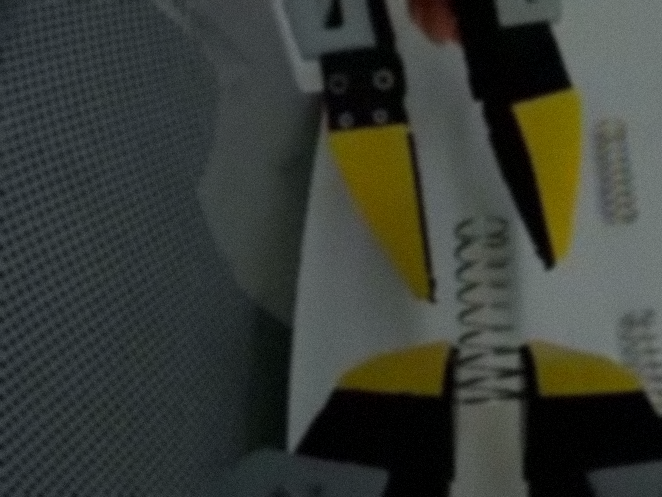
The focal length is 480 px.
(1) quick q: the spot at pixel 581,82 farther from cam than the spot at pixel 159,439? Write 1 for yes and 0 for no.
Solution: 1
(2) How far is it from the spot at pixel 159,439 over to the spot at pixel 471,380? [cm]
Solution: 13 cm
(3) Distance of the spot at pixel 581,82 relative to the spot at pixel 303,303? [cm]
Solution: 19 cm
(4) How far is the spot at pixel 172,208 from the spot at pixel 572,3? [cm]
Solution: 27 cm
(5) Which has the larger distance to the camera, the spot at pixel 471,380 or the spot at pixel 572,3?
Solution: the spot at pixel 572,3
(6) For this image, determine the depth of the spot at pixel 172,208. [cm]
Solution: 20 cm
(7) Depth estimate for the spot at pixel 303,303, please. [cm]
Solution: 22 cm
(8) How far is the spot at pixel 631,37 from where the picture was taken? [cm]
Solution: 23 cm
